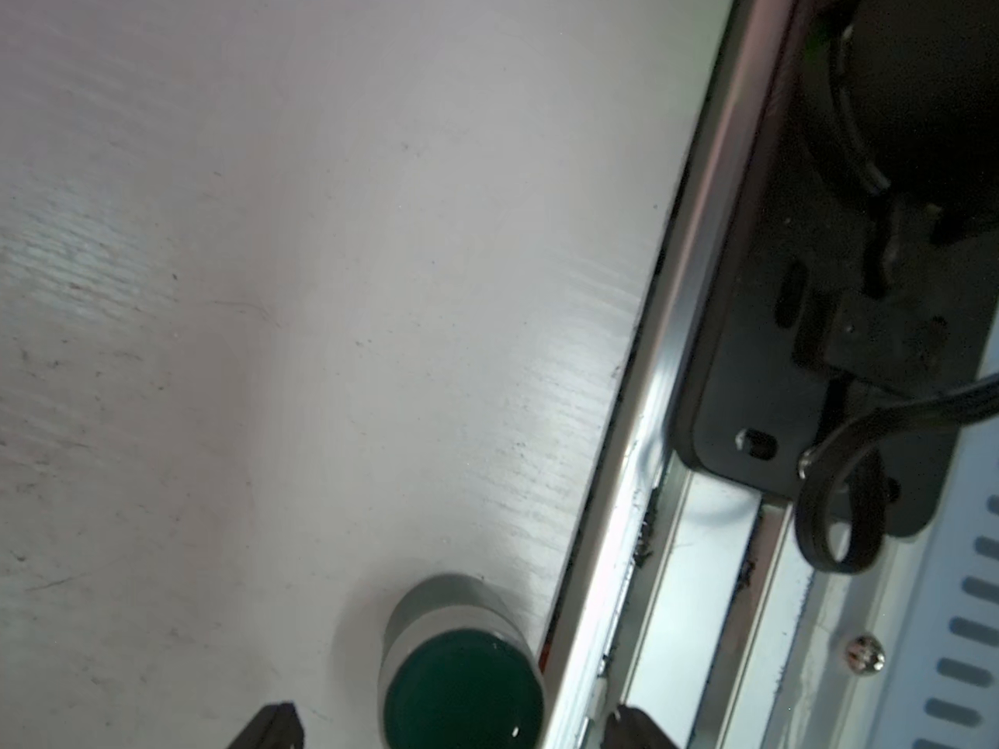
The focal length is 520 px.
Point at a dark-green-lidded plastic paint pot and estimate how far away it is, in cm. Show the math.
Position in the image: (457, 681)
Edges: (379, 687), (542, 687)
Apparent size = 542 - 379 = 163 px
Real size ≈ 3.1 cm
Distance from the camera = focal length * real size / apparent size = 520 * 3.1 / 163 = 9.9 cm
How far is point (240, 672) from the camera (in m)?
0.127
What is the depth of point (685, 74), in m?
0.132
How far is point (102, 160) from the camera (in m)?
0.120
